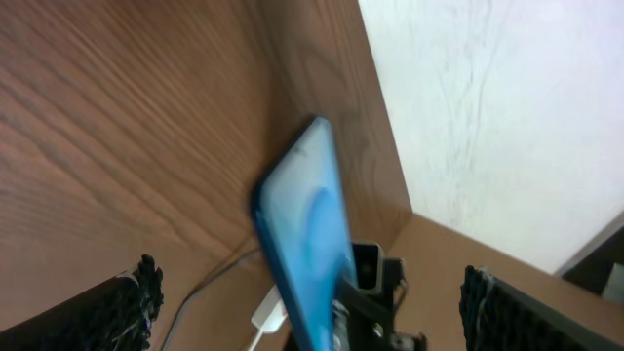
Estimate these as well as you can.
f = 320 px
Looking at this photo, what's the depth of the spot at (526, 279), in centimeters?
about 74.2 cm

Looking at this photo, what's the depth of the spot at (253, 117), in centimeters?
about 33.7 cm

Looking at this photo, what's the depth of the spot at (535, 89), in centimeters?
about 35.2 cm

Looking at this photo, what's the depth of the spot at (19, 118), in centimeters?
about 19.5 cm

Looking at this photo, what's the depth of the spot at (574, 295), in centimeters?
about 69.4 cm

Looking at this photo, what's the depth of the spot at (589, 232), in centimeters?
about 51.4 cm

